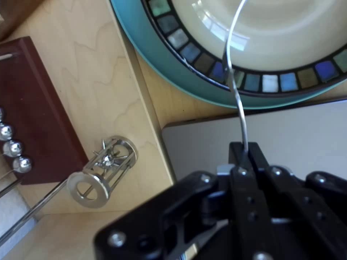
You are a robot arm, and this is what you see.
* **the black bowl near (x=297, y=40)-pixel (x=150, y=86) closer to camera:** the black bowl near (x=297, y=40)
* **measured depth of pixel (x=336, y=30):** 20 cm
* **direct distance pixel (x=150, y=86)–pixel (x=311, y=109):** 17 cm
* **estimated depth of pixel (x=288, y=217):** 10 cm
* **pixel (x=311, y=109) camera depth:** 25 cm
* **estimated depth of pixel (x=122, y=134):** 32 cm
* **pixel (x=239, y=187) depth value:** 11 cm
